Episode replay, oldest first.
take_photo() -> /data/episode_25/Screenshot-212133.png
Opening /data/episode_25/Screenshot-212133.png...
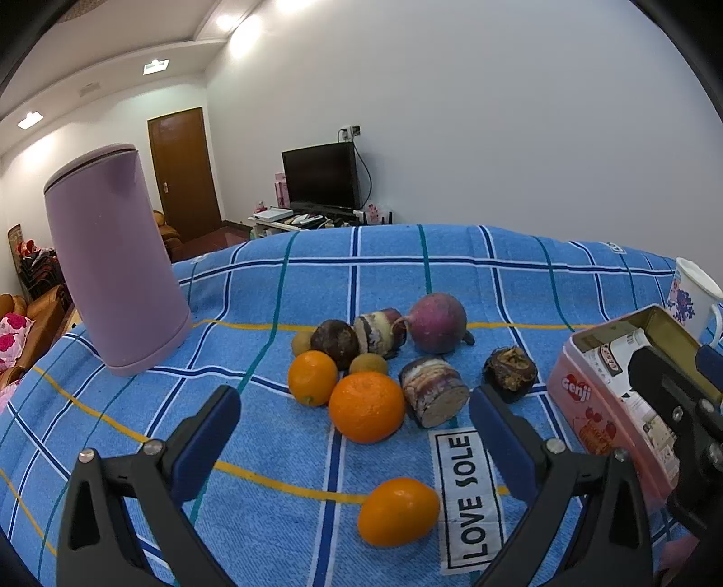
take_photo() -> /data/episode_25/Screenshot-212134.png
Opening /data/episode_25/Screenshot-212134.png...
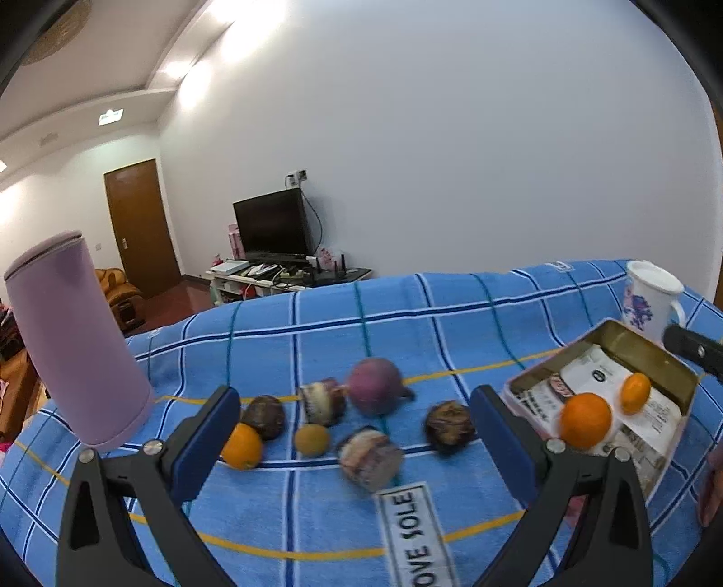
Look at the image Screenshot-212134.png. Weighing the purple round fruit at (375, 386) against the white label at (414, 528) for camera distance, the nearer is the white label.
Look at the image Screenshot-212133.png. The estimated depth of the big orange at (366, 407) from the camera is fifteen centimetres.
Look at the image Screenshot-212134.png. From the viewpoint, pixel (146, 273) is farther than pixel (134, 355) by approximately two hundred ninety-three centimetres.
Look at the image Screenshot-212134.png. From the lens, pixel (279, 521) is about fourteen centimetres away.
